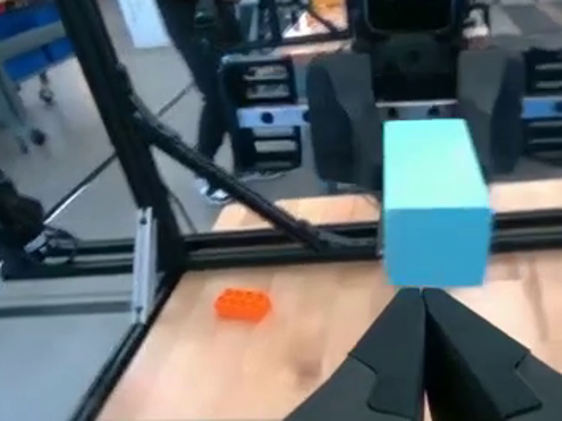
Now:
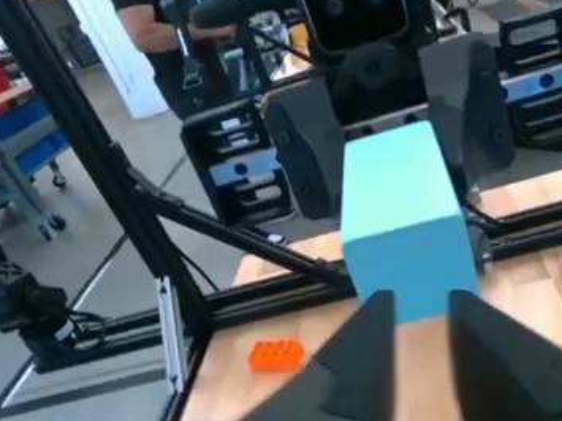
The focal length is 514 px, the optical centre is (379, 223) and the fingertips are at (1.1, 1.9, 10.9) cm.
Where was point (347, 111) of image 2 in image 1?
[379, 89]
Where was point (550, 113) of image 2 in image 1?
[554, 135]
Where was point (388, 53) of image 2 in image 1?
[429, 46]
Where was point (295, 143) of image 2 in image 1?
[331, 107]
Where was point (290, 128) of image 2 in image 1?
[329, 94]
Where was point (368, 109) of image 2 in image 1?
[397, 92]
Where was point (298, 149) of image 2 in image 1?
[333, 114]
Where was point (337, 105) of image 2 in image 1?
[375, 82]
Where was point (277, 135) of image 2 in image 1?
[314, 96]
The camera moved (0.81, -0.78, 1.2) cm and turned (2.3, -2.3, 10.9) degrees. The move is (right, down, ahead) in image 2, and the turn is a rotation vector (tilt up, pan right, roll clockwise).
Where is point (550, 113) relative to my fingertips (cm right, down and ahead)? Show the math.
Match in image 1: (554, 135)
Lens distortion: small
Corrected for the turn = (554, 135) rotated by (-2.3, 2.3, -10.9) degrees = (558, 121)
Disparity in x = 558 − 550 = 8 px, too small to triangulate
Depth ≈ 24.8 cm
Right of the camera = (x − centre x) × depth ÷ focal length = (550 − 379) × 24.8 ÷ 514 = 8.3 cm
Down from the camera = (y − centre y) × depth ÷ focal length = (113 − 223) × 24.8 ÷ 514 = -5.3 cm
From the fingertips = (right, down, depth) − fingertips = (8.3, -5.3, 24.8) − (1.1, 1.9, 10.9) = (7.2, -7.2, 13.9) cm
Would closing now pinch that exact spot? no
